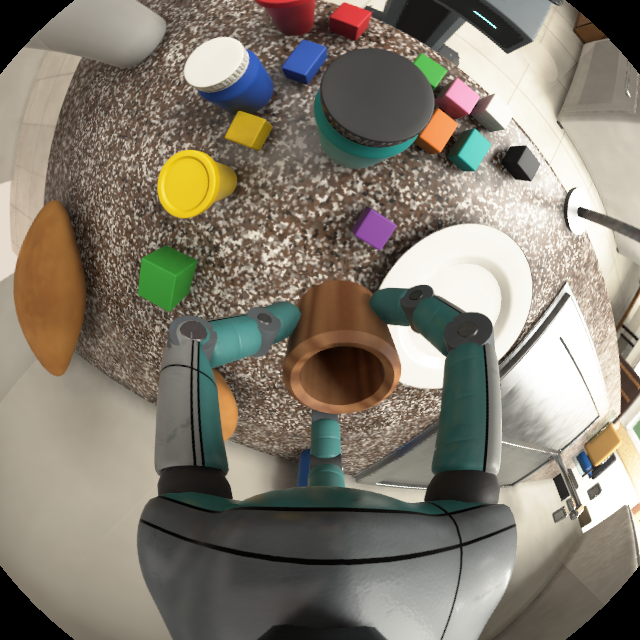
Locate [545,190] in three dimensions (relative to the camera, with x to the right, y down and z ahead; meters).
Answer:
(0.286, -0.164, 0.181)

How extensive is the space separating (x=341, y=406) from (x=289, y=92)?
10.67 inches

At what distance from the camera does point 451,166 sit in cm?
19.1

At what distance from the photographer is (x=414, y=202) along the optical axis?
0.709ft

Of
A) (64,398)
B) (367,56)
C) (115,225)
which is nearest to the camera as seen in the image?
(367,56)

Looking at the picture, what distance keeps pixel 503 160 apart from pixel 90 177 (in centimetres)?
52.3

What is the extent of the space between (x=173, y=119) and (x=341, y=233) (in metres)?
0.24

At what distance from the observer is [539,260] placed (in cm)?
23.1

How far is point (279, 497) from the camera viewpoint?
0.03 m

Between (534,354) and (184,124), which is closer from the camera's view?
(184,124)

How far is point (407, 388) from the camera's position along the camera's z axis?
35.4 cm

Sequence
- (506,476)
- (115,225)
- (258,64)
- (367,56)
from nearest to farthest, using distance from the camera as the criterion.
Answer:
(367,56) < (258,64) < (115,225) < (506,476)

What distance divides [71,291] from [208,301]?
9.13 inches

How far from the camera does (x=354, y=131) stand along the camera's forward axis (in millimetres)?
88

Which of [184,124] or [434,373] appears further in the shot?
[434,373]

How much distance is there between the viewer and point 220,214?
229 mm

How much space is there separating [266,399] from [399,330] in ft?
0.78

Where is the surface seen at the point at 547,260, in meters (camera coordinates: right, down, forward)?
(0.321, -0.084, 0.228)

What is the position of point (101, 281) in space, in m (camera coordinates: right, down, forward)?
(-0.347, -0.061, 0.272)

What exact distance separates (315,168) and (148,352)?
0.38 metres

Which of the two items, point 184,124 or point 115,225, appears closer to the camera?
point 184,124

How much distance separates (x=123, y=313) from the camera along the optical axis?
30.2cm

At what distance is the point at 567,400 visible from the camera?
0.39 meters
